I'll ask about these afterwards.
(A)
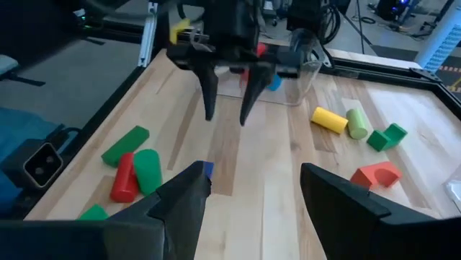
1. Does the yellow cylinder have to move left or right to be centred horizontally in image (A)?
left
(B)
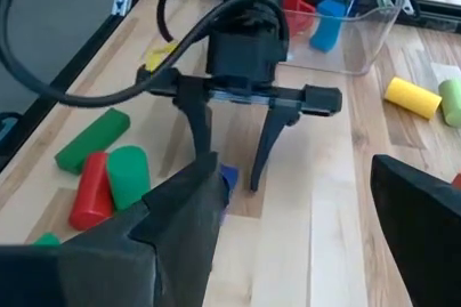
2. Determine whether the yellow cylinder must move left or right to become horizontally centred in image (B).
left
